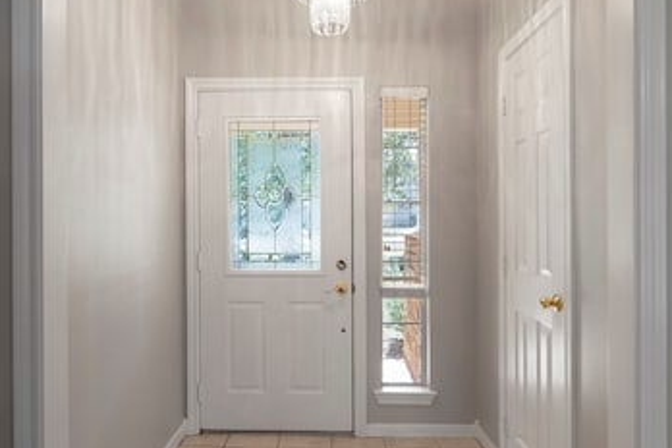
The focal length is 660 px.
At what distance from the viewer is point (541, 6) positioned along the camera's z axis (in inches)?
106

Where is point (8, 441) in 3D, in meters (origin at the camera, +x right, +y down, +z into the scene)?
(-0.79, 0.53, 1.57)

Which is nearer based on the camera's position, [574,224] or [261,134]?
[574,224]

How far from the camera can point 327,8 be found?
3.08m

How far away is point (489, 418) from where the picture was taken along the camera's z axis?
11.7 feet

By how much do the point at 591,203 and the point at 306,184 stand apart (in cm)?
192

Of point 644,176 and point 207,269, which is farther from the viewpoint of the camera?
point 207,269

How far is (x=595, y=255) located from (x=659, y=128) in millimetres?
669

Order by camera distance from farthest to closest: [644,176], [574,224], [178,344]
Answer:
[178,344]
[574,224]
[644,176]

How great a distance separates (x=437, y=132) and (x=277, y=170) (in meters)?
0.94

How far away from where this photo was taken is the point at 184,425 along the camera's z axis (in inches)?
149

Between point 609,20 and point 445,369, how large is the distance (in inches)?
99.3

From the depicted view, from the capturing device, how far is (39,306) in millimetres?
1578

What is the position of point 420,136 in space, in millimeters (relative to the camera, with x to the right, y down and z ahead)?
(483, -507, 3849)

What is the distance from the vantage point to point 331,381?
383cm

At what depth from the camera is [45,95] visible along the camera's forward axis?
159cm

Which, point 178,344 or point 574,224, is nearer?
point 574,224

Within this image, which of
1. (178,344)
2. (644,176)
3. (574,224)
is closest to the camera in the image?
(644,176)

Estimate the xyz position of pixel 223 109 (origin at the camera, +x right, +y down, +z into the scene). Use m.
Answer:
(-0.65, -0.66, 3.81)

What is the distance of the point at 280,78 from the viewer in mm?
3795

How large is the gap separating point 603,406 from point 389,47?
2412 mm

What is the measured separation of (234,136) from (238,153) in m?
0.10

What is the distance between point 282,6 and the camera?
3806 mm
